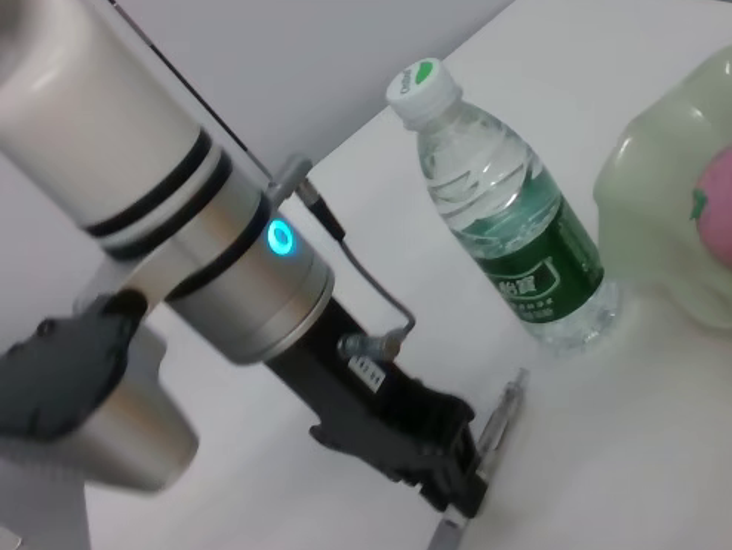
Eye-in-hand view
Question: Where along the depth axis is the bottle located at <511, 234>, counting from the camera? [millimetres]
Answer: 448 millimetres

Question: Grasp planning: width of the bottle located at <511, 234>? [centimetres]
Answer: 5.7 centimetres

